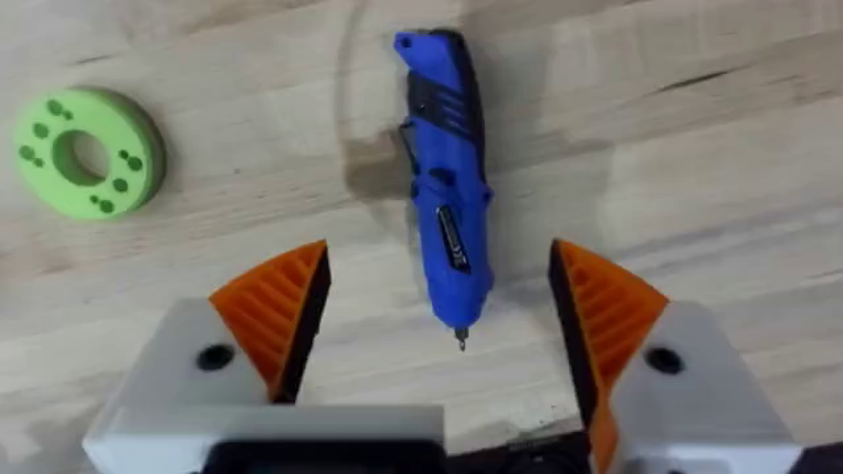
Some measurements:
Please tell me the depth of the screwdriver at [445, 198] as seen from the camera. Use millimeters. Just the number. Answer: 310
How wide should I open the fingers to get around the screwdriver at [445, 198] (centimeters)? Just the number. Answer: 5.0
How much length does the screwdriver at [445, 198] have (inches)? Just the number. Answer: 8.4
